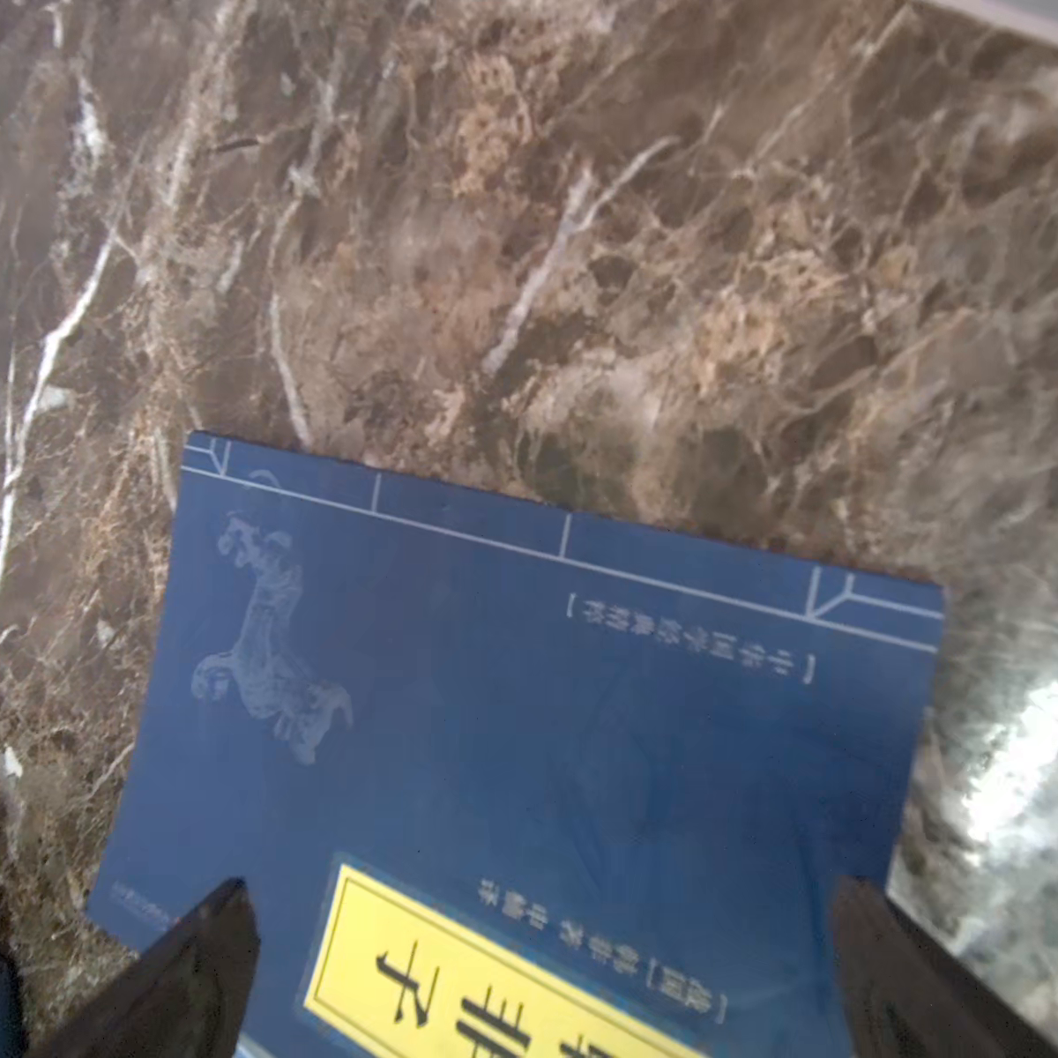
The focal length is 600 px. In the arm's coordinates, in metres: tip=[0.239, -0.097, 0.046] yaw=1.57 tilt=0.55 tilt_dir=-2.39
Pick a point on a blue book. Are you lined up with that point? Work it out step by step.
Blue book: at (535, 743)
Going straight down, the gripper lands at: (593, 772)
Error right in the picture ≈ -0.013 m
Error up in the picture ≈ 0.004 m
Picture right, in the arm's axes = (cos(yaw), sin(yaw)) = (cos(1.57), sin(1.57)) = (0.001, 1.000)
Picture up, in the arm's axes = (-sin(yaw), cos(yaw)) = (-1.000, 0.001)
Move = error right × picture right + error up × picture up = -0.013 × (0.001, 1.000) + 0.004 × (-1.000, 0.001) = (-0.004, -0.013) m
New position = tip + move = (0.239, -0.097) + (-0.004, -0.013) = (0.235, -0.110) m
Distance to move = √((-0.004)² + (-0.013)²) = 0.014 m
Lined up (within 0.02 m)? 0.014 < 0.02, so yes
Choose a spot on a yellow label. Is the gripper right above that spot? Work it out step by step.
Yellow label: at (423, 989)
Going straight down, the gripper lands at: (593, 772)
Error right in the picture ≈ -0.036 m
Error up in the picture ≈ -0.049 m
Picture right, in the arm's axes = (cos(yaw), sin(yaw)) = (cos(1.57), sin(1.57)) = (0.001, 1.000)
Picture up, in the arm's axes = (-sin(yaw), cos(yaw)) = (-1.000, 0.001)
Move = error right × picture right + error up × picture up = -0.036 × (0.001, 1.000) + (-0.049) × (-1.000, 0.001) = (0.049, -0.036) m
New position = tip + move = (0.239, -0.097) + (0.049, -0.036) = (0.288, -0.133) m
Distance to move = √(0.049² + (-0.036)²) = 0.061 m
Lined up (within 0.02 m)? 0.061 ≥ 0.02, so no
